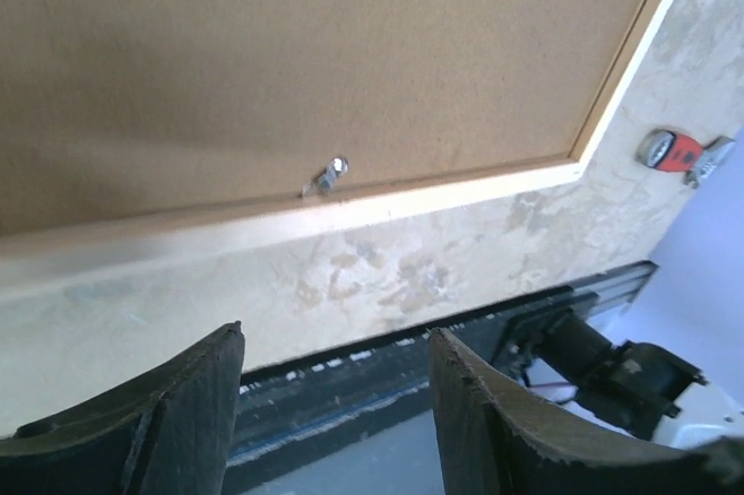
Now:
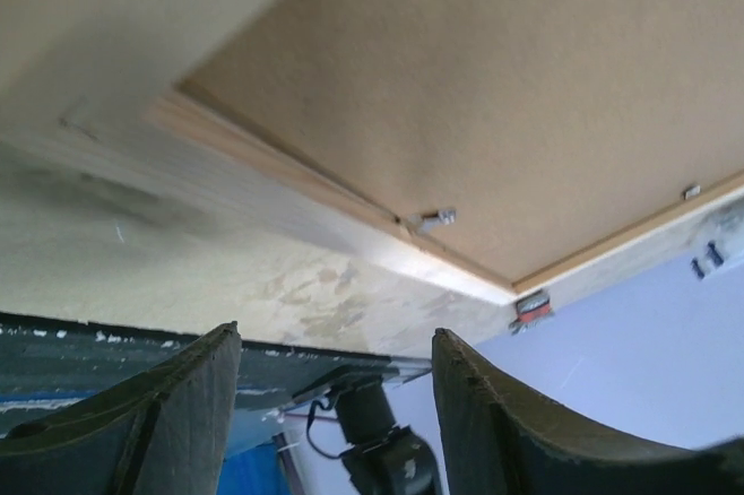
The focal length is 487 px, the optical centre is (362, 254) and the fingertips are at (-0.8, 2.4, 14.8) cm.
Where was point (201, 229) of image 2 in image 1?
[185, 288]
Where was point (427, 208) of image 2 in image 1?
[315, 171]
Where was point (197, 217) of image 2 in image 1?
[169, 279]
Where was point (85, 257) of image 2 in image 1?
[135, 342]
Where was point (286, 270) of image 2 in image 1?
[297, 276]
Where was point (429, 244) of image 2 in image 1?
[358, 192]
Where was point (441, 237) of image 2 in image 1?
[370, 179]
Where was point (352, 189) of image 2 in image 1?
[219, 203]
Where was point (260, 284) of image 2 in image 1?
[291, 296]
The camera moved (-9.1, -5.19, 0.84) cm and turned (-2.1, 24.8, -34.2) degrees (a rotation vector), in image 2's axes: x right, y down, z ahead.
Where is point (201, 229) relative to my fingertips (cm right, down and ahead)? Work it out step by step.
In image 1: (185, 288)
Lens distortion: small
Without the rotation = (185, 288) rotated by (2.1, -24.8, 34.2) degrees = (-83, 65)
Disparity in x = -83 - 201 = -284 px
Pixels from centre = -83 - 362 = -445 px
Depth = (focal length * move right - pixels from centre * move ahead) / disparity = (487 * (-9.1) - (-445) * 0.84) / (-284) = (-4431.7 - (-373.8)) / (-284) = -4057.9 / (-284) = 14.3 cm
Right of the camera = (x - centre x) * depth / focal length = (201 - 362) * 14.3 / 487 = -4.7 cm
Down from the camera = (y - centre y) * depth / focal length = (229 - 254) * 14.3 / 487 = -0.7 cm
Offset = (right, down, depth) - fingertips = (-4.7, -0.7, 14.3) - (-0.8, 2.4, 14.8) = (-3.9, -3.1, -0.5) cm
Would closing now pinch that exact spot? no
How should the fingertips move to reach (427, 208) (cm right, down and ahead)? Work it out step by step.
In image 1: (315, 171)
Lens distortion: small
Without the rotation = (315, 171) rotated by (2.1, -24.8, 34.2) degrees = (163, 62)
Disparity in x = 163 - 427 = -264 px
Pixels from centre = 163 - 362 = -199 px
Depth = (focal length * move right - pixels from centre * move ahead) / disparity = (487 * (-9.1) - (-199) * 0.84) / (-264) = (-4431.7 - (-167.16)) / (-264) = -4264.54 / (-264) = 16.2 cm
Right of the camera = (x - centre x) * depth / focal length = (427 - 362) * 16.2 / 487 = 2.2 cm
Down from the camera = (y - centre y) * depth / focal length = (208 - 254) * 16.2 / 487 = -1.5 cm
Offset = (right, down, depth) - fingertips = (2.2, -1.5, 16.2) - (-0.8, 2.4, 14.8) = (3.0, -3.9, 1.4) cm
Would closing now pinch that exact spot? no
